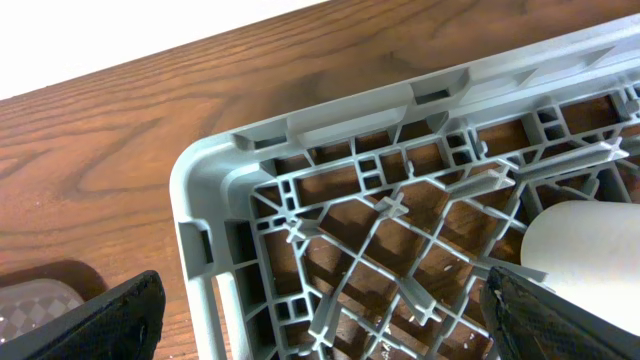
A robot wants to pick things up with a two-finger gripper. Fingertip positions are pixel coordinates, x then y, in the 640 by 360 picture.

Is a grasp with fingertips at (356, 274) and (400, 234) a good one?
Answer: No

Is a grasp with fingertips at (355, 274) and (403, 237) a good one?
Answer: No

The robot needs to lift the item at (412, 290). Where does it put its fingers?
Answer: [[390, 315], [437, 274]]

